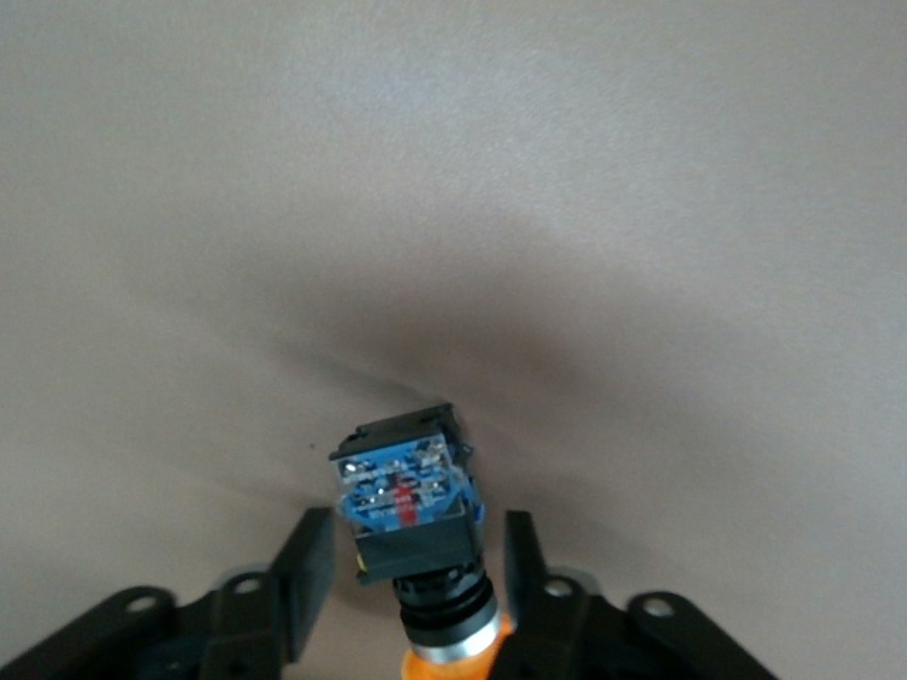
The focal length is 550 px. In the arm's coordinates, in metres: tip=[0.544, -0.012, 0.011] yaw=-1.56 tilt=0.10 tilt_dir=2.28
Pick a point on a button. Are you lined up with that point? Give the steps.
Button: at (413, 502)
Spot straight below the gripper: (420, 541)
Offset right in the image ≈ 0.001 m
Offset up in the image ≈ 0.022 m
Image right, in the arm's axes = (cos(yaw), sin(yaw)) = (cos(-1.56), sin(-1.56)) = (0.011, -1.000)
Image up, in the arm's axes = (-sin(yaw), cos(yaw)) = (1.000, 0.011)
Move = offset right * image right + offset up * image up = 0.001 * (0.011, -1.000) + 0.022 * (1.000, 0.011) = (0.022, -0.001) m
Goal = tip + move = (0.544, -0.012) + (0.022, -0.001) = (0.566, -0.013) m
Distance to move = sqrt(0.022^2 + (-0.001)^2) = 0.022 m
Lined up (within 0.02 m)? 0.022 >= 0.02, so no
